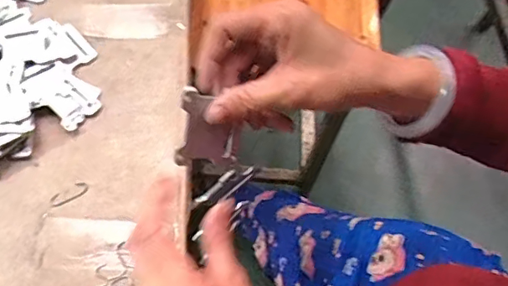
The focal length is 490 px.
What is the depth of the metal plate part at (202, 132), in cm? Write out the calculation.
Opposite edges: (190, 85), (190, 160)
Real span ≈ 4.7 cm
Apparent span = 160 - 85 = 75 px
Distance = focal length · real span / apparent span = 490 · 4.7 / 75 = 30.7 cm
